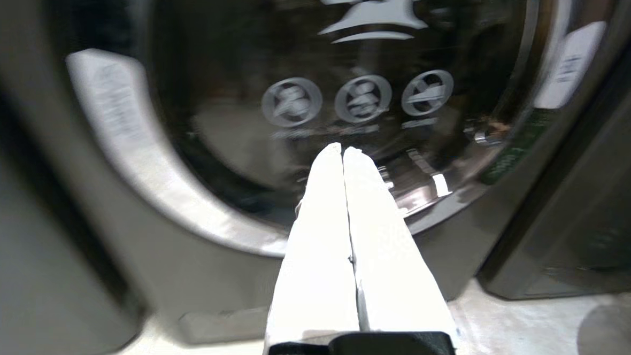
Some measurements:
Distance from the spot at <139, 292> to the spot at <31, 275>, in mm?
150
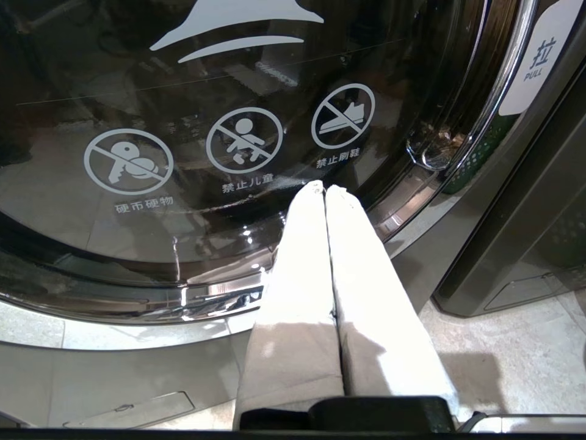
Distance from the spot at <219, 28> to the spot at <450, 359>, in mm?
733
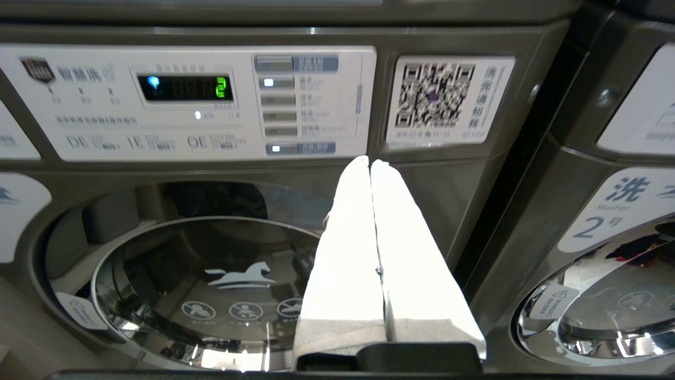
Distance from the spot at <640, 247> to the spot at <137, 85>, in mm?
631
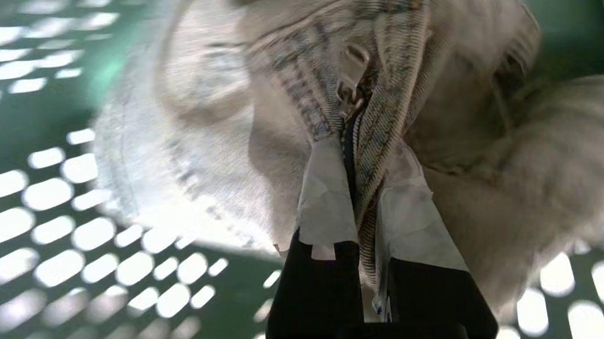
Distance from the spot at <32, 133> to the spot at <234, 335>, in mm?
190
